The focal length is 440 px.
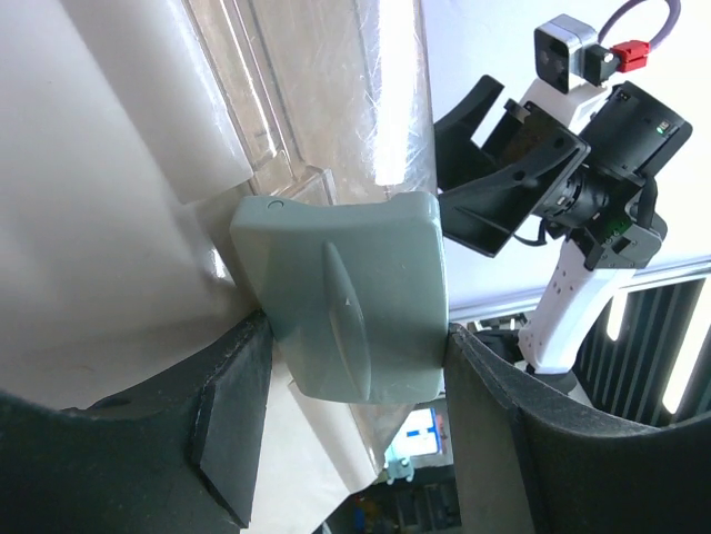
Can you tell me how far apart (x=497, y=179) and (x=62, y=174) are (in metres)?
0.263

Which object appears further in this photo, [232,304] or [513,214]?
[513,214]

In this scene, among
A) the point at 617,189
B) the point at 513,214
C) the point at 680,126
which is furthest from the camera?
the point at 617,189

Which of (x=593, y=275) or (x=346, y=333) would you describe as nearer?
(x=346, y=333)

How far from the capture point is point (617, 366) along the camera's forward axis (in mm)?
3302

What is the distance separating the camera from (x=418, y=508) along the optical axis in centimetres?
405.4

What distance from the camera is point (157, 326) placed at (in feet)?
0.408

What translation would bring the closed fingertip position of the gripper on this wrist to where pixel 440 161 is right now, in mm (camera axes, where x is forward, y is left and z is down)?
(224, -68, -112)

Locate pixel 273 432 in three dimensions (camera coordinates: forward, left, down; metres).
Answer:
(0.184, 0.038, 0.068)

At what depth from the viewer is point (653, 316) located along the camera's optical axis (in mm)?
2931

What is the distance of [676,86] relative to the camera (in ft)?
2.191

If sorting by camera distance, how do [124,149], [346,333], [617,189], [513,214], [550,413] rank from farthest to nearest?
[617,189]
[513,214]
[346,333]
[124,149]
[550,413]

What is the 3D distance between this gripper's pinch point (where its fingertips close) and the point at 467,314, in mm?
792

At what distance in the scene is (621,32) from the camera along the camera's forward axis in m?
0.610

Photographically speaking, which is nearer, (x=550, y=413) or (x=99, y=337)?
(x=550, y=413)

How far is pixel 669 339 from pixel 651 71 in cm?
282.2

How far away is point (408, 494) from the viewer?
4135 mm

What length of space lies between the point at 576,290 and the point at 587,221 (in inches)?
3.53

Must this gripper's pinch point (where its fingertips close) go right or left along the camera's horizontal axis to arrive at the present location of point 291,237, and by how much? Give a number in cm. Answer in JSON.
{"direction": "left", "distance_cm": 1.8}

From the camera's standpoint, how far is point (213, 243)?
0.429 ft

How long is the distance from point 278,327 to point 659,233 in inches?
15.85

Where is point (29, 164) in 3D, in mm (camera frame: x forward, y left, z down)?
(87, 68, -22)

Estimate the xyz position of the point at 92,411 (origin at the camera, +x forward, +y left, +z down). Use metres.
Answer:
(0.065, 0.041, 0.021)

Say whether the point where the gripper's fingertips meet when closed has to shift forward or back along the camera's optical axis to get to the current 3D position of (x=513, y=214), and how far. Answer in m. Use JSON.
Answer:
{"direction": "forward", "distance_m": 0.169}

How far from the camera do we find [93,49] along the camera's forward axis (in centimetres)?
9.1

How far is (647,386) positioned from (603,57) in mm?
3560

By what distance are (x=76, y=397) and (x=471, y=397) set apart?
98 mm
